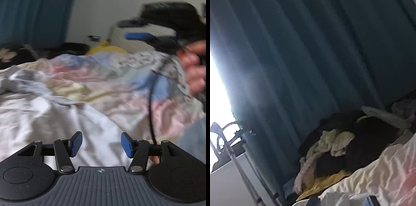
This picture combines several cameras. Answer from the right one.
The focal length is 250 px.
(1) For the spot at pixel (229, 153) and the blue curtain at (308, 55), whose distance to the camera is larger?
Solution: blue curtain at (308, 55)
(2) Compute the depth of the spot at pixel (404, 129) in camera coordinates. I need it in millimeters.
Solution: 1397
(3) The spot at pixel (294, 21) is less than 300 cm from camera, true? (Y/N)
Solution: Y
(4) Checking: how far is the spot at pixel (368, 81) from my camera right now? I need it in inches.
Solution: 70.3
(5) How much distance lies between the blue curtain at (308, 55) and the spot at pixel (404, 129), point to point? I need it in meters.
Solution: 0.876
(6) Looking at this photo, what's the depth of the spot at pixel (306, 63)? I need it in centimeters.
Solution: 182.2
